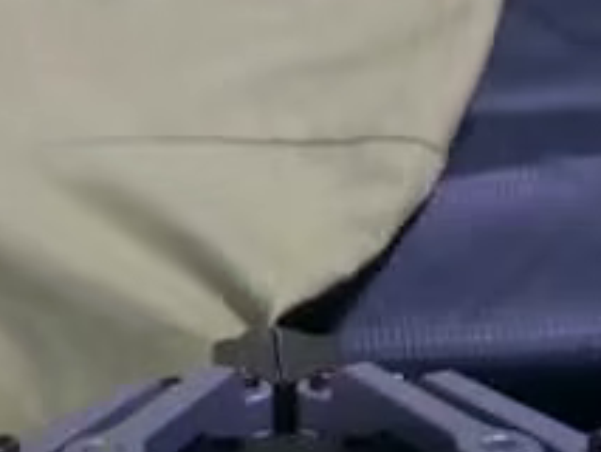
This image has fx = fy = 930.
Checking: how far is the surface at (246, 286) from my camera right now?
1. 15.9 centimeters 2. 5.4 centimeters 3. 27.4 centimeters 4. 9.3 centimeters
3.
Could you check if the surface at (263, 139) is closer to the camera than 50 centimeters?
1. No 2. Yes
2.
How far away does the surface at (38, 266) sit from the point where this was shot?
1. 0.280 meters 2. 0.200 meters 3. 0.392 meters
1.
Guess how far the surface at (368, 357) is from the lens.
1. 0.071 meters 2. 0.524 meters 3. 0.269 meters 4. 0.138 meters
3.
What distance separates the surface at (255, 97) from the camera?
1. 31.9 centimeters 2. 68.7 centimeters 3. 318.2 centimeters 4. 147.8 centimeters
1.
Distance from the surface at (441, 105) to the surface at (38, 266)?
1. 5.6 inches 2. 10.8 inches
1.
